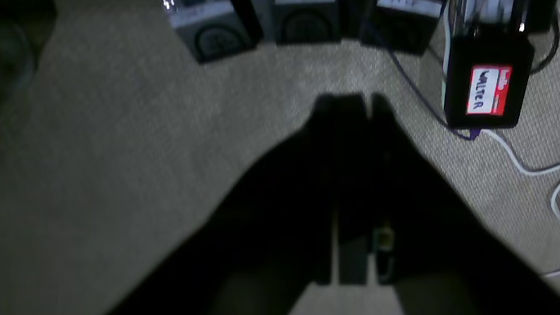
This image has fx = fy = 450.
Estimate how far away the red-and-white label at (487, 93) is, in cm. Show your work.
Real size ≈ 6.7 cm
Edge pixels: (484, 113), (493, 64)
Size in the image = √((493 − 484)² + (113 − 64)²) = 50 px
Depth = focal length × real size / size in the image = 450 × 6.7 / 50 = 60.3 cm
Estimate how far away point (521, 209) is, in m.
0.843
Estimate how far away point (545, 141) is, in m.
0.740
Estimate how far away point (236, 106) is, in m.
0.724
